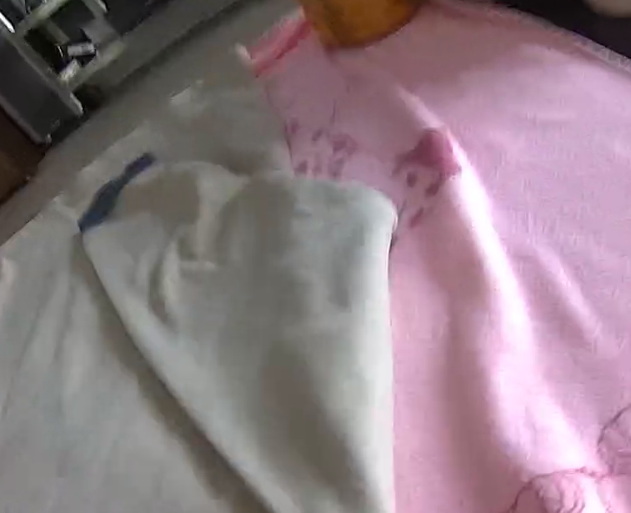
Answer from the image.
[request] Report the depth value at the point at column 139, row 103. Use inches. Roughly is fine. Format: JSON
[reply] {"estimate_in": 79}
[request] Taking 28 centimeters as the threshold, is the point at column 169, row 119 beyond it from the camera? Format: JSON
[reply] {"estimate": true}
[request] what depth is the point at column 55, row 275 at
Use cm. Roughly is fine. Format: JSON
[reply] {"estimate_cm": 50}
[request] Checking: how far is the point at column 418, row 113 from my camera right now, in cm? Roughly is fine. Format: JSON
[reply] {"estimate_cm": 37}
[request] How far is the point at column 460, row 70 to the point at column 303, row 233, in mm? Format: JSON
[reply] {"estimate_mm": 168}
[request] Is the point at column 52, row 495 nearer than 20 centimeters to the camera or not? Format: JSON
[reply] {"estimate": false}
